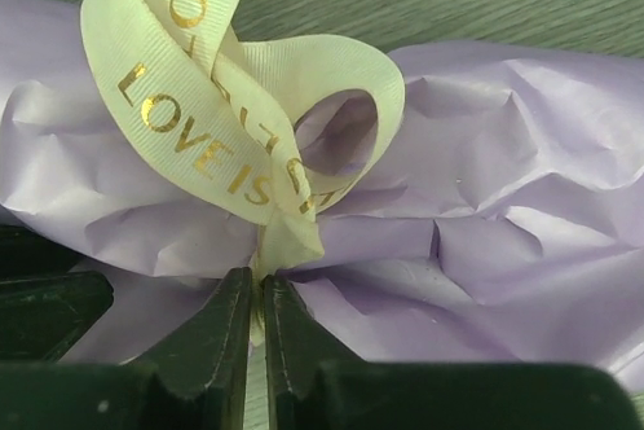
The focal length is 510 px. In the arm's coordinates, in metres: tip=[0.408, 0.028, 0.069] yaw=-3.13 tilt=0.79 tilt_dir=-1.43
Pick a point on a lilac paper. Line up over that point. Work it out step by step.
Lilac paper: pixel (508, 233)
Going straight down, the gripper lands at: (255, 286)
Offset right in the image ≈ 0.082 m
Offset up in the image ≈ 0.014 m
Image right, in the arm's axes = (cos(yaw), sin(yaw)) = (cos(-3.13), sin(-3.13)) = (-1.000, -0.012)
Image up, in the arm's axes = (-sin(yaw), cos(yaw)) = (0.012, -1.000)
Move = offset right * image right + offset up * image up = 0.082 * (-1.000, -0.012) + 0.014 * (0.012, -1.000) = (-0.082, -0.015) m
Goal = tip + move = (0.408, 0.028) + (-0.082, -0.015) = (0.326, 0.013) m
Length of the move = sqrt((-0.082)^2 + (-0.015)^2) = 0.083 m
Lined up before the move (within 0.02 m)? 0.083 >= 0.02, so no
